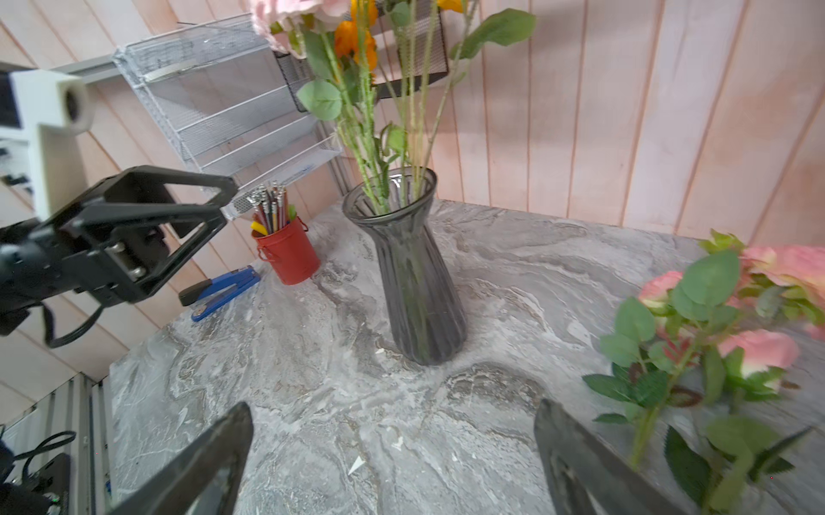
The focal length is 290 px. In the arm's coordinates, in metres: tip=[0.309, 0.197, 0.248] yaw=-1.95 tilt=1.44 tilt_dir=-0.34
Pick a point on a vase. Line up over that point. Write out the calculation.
Vase: pixel (428, 320)
Spot straight below the gripper: below the image
Gap right in the image ≈ -0.011 m
Gap up in the image ≈ 0.187 m
Image right, in the arm's axes = (cos(yaw), sin(yaw)) = (cos(-1.95), sin(-1.95)) = (-0.370, -0.929)
Image up, in the arm's axes = (-sin(yaw), cos(yaw)) = (0.929, -0.370)
Move = gap right * image right + gap up * image up = -0.011 * (-0.370, -0.929) + 0.187 * (0.929, -0.370) = (0.178, -0.059) m
Goal = tip + move = (0.309, 0.197) + (0.178, -0.059) = (0.487, 0.138) m
Length of the move = sqrt(0.178^2 + (-0.059)^2) = 0.188 m
Already lined up (within 0.02 m)? 0.188 >= 0.02, so no
